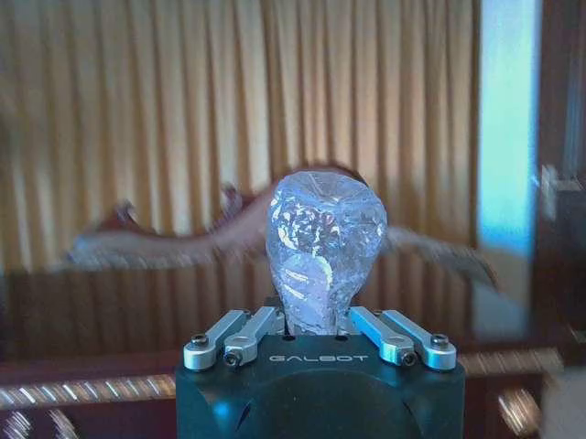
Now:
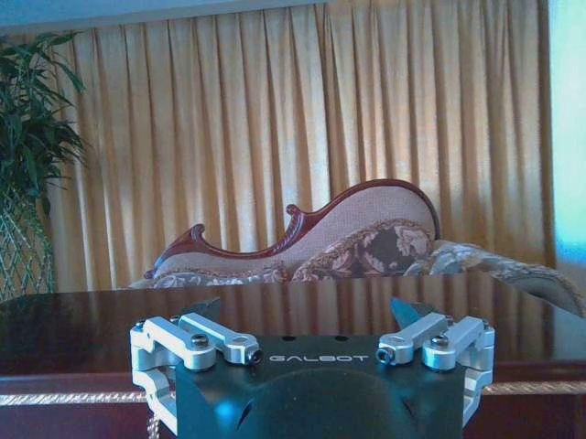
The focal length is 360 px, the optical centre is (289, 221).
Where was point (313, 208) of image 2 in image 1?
[253, 190]
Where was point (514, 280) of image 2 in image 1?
[442, 262]
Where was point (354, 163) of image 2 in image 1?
[295, 144]
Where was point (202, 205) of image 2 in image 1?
[132, 182]
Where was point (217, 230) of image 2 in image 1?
[148, 209]
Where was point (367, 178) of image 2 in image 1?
[308, 160]
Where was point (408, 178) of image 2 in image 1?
[348, 161]
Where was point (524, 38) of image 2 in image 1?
[459, 33]
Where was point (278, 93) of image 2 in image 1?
[218, 67]
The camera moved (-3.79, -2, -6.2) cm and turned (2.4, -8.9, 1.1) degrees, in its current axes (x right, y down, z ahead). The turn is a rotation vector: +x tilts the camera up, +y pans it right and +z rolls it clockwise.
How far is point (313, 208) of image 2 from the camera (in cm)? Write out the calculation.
In image 1: (253, 190)
Lens distortion: small
Without the rotation = (253, 190) rotated by (-2.4, 8.9, -1.1) degrees = (309, 205)
Shift in x = 309 - 313 = -4 px, too small to triangulate
Depth: about 256.7 cm
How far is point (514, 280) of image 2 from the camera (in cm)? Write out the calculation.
In image 1: (442, 262)
Lens distortion: small
Without the rotation = (442, 262) rotated by (-2.4, 8.9, -1.1) degrees = (515, 278)
Shift in y = 278 - 280 = -2 px, too small to triangulate
Depth: about 114.4 cm
